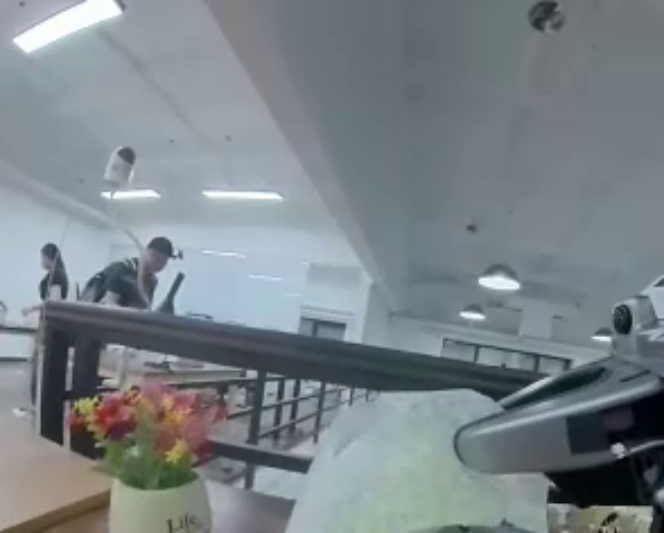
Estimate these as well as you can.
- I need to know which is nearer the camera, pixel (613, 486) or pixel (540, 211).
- pixel (613, 486)
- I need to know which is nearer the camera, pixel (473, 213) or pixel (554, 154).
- pixel (554, 154)
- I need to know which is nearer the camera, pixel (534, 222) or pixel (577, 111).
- pixel (577, 111)
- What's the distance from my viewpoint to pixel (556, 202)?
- 3.58 metres
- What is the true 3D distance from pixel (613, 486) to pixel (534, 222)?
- 4.71 metres
